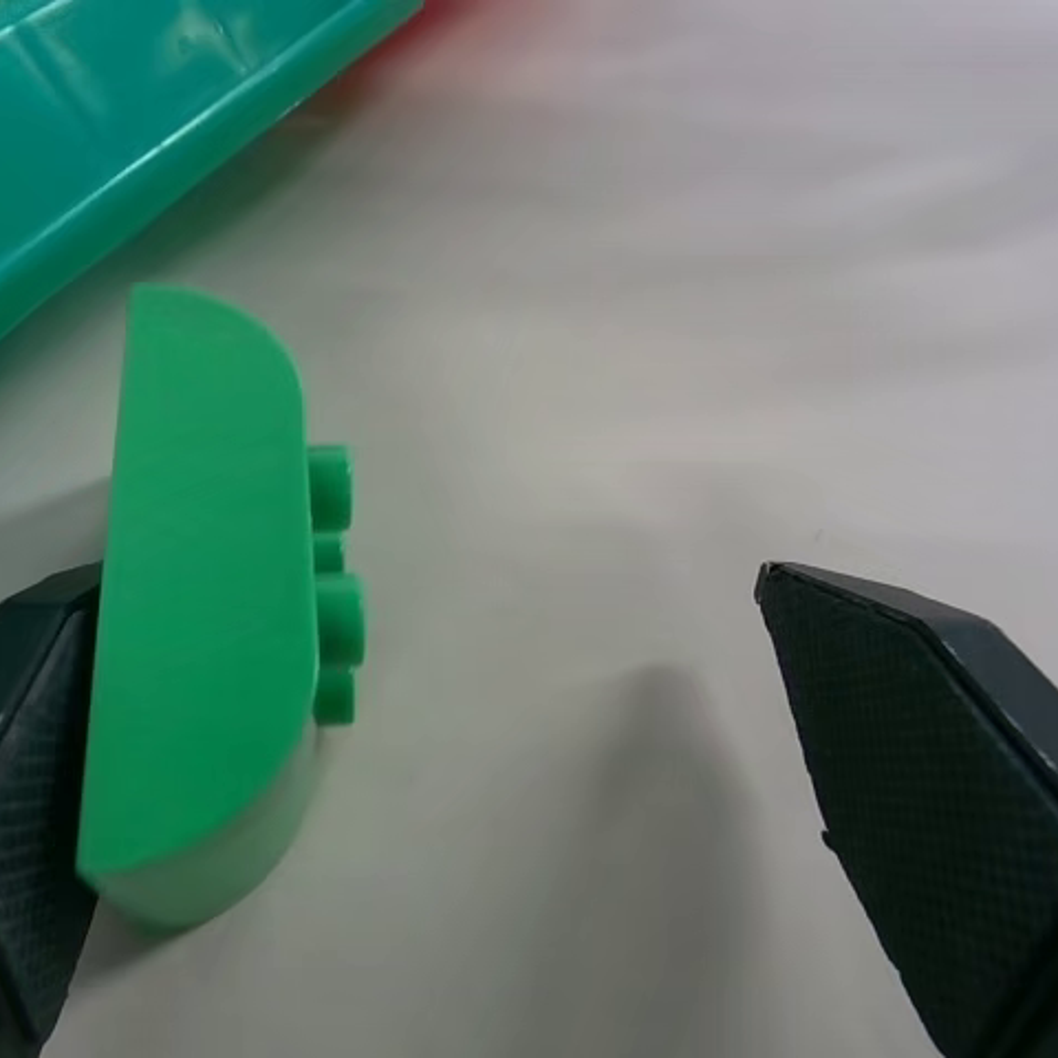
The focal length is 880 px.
(1) Length of the single studded green block, in m? A rough figure will do. Reply in plain English.
Solution: The longest measurement of the single studded green block is around 0.06 m.
(2) depth from camera for the single studded green block
I need it in m. A rough figure will do. Reply in plain English.
Solution: The single studded green block lies at roughly 0.07 m from the camera.
